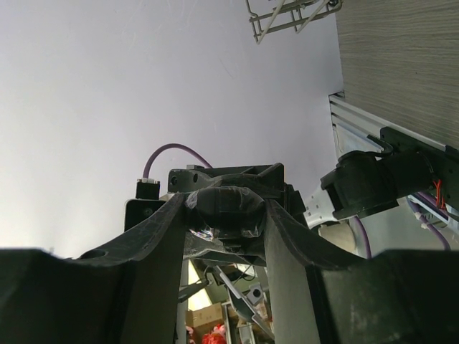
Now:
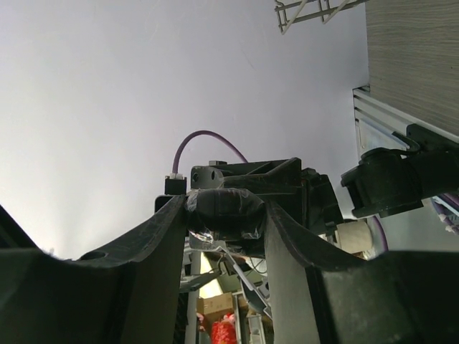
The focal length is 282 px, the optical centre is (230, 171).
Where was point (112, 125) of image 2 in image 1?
[91, 138]
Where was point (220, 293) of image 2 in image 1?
[209, 304]
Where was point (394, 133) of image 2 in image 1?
[368, 136]
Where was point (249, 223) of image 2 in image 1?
moved
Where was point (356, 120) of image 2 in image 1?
[333, 124]
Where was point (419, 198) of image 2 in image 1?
[395, 198]
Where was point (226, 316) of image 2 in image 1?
[216, 327]
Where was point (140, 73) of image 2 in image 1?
[119, 84]
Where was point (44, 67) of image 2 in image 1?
[18, 80]
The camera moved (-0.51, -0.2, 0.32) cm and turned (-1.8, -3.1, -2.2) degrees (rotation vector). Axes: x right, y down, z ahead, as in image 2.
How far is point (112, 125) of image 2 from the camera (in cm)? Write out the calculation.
Same point in image 1: (91, 138)
Lens distortion: small
Without the rotation = (91, 138) rotated by (1.8, 3.1, 2.2) degrees = (110, 125)
Parallax in x = 110 - 112 = -2 px, too small to triangulate
Depth ≈ 63.9 cm
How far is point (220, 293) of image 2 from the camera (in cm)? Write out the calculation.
Same point in image 1: (209, 304)
Lens distortion: small
Without the rotation = (209, 304) rotated by (1.8, 3.1, 2.2) degrees = (220, 292)
Parallax in y = 292 - 293 = -1 px, too small to triangulate
Depth ≈ 441.1 cm
